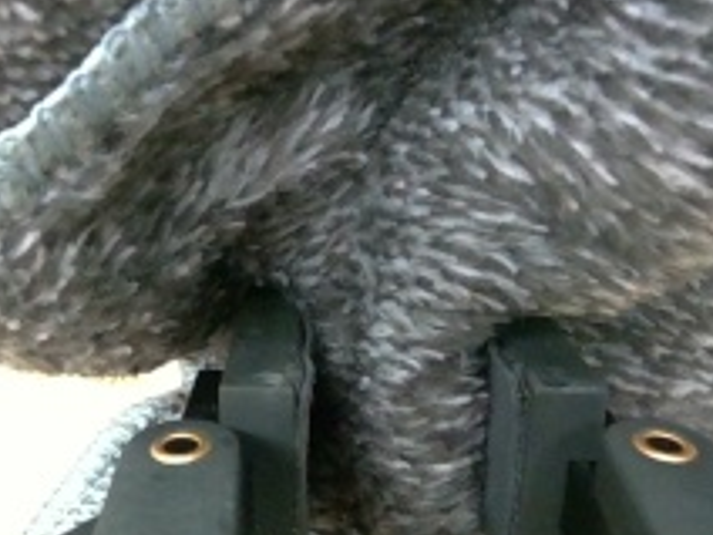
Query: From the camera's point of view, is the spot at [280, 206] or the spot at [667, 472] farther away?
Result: spot at [280, 206]
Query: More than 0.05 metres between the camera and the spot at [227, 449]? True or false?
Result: True.
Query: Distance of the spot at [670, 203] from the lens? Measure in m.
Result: 0.073
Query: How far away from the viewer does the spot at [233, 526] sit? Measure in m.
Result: 0.060
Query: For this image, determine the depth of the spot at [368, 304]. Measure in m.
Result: 0.089
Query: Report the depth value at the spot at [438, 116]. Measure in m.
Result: 0.081
